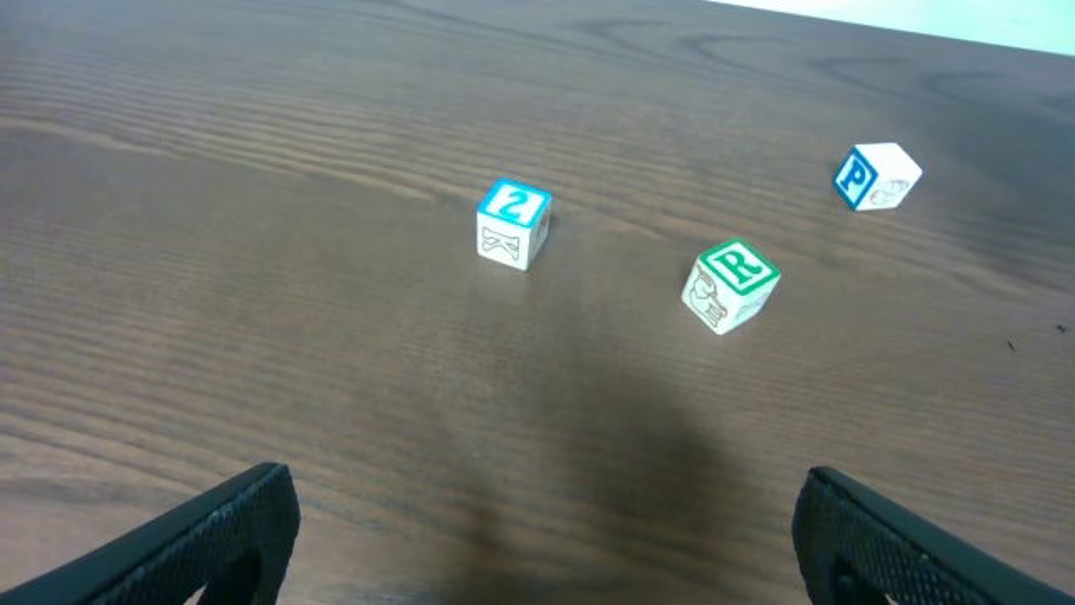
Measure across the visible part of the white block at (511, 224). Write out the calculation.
Real span ≈ 4.1 cm
Edges: (498, 261), (525, 185)
Span in the image = √((525 - 498)² + (261 - 185)²) = 81 px
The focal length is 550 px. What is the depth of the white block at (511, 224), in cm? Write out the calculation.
Distance from the camera = focal length · real span / span in the image = 550 · 4.1 / 81 = 27.8 cm
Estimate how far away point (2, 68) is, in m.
0.36
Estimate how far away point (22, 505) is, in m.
0.19
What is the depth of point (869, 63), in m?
0.47
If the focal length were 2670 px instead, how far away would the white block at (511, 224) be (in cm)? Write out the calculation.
Distance from the camera = focal length · real span / span in the image = 2670 · 4.1 / 81 = 135.1 cm
